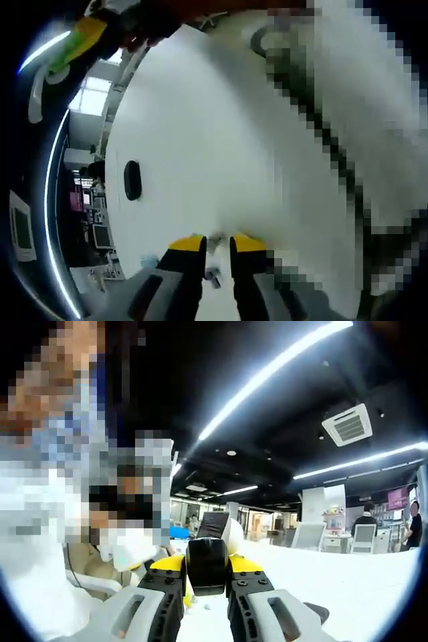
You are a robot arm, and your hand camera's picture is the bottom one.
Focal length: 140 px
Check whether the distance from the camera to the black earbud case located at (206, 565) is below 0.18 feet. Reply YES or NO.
NO.
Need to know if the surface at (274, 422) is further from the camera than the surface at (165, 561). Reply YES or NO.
YES.
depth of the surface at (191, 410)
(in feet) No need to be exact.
Approx. 7 feet.
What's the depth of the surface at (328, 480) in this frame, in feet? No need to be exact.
Approx. 12 feet.
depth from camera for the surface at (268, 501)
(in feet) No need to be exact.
Approx. 19 feet.
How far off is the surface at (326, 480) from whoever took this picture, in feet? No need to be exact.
Approx. 12 feet.
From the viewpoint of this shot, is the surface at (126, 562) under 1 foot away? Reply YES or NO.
YES.
